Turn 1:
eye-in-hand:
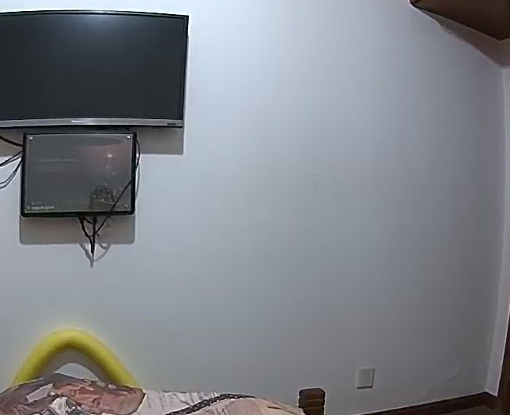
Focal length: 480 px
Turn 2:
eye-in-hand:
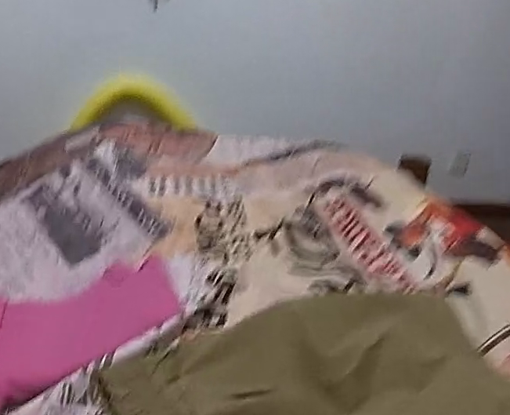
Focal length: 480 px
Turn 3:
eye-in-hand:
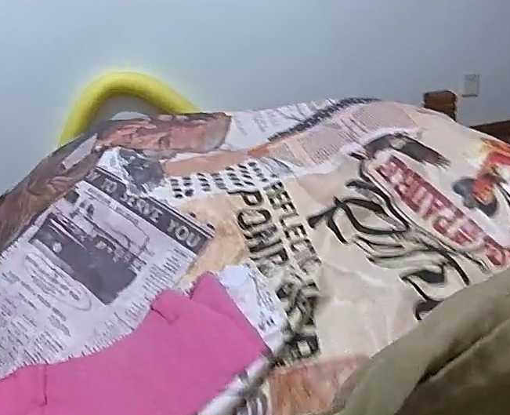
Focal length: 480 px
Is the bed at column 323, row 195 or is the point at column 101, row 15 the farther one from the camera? The point at column 101, row 15
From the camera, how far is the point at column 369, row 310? 37cm
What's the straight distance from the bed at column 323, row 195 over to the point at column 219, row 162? 15cm
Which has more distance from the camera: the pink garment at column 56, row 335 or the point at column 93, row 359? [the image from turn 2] The pink garment at column 56, row 335
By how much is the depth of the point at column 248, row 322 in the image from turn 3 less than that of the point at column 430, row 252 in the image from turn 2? 19cm
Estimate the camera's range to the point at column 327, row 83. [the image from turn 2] 162cm
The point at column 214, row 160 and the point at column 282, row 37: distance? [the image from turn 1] 61cm
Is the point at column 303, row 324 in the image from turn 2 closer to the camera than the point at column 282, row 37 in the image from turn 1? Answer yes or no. Yes
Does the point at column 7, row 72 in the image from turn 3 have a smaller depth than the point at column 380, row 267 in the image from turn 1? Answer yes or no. Yes
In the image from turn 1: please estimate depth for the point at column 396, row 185 210cm
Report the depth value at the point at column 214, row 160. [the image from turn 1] 181cm
